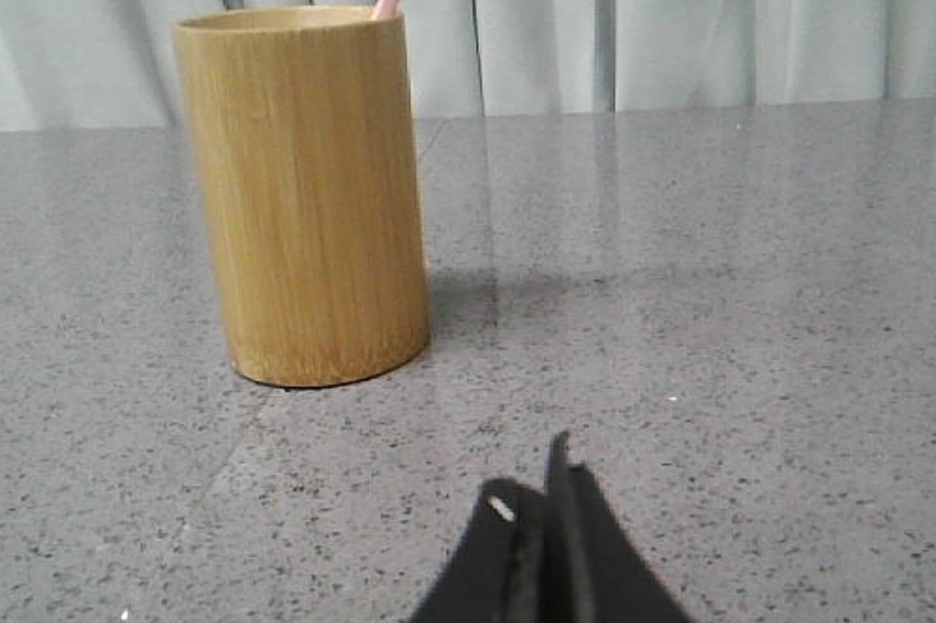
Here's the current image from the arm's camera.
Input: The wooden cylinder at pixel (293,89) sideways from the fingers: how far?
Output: left 80 millimetres
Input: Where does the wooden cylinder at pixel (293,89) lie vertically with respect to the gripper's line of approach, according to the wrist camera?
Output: up 27 millimetres
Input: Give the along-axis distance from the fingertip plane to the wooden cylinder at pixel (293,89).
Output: 209 millimetres
